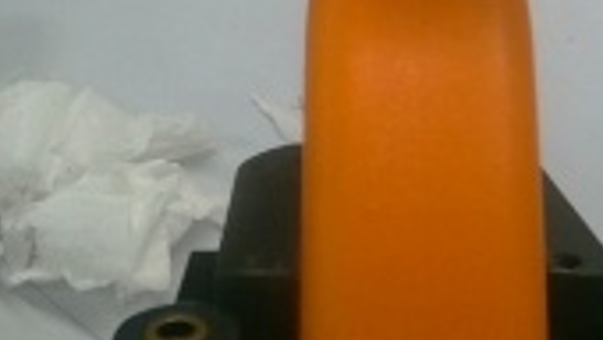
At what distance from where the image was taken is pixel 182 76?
341 mm

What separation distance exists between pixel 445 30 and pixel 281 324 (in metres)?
0.034

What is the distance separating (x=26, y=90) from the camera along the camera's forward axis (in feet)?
0.896

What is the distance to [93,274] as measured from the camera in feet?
0.787

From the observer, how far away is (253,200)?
9.7 cm

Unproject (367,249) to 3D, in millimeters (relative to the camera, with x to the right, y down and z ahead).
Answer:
(6, 7, 71)

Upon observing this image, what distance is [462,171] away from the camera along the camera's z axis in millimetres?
72

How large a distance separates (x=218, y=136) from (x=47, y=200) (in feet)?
0.268

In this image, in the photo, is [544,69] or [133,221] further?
[544,69]

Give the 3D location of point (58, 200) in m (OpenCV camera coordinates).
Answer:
(-0.076, 0.010, 0.244)

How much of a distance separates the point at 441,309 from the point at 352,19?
0.030 metres

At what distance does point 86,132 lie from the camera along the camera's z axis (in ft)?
0.859

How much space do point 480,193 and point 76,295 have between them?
224 mm

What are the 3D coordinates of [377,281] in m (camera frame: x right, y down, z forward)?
(0.007, 0.010, 0.070)

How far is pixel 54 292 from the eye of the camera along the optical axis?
274mm

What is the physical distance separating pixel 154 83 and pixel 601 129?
0.187 metres

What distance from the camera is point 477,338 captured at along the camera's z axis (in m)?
0.068

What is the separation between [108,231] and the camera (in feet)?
0.787
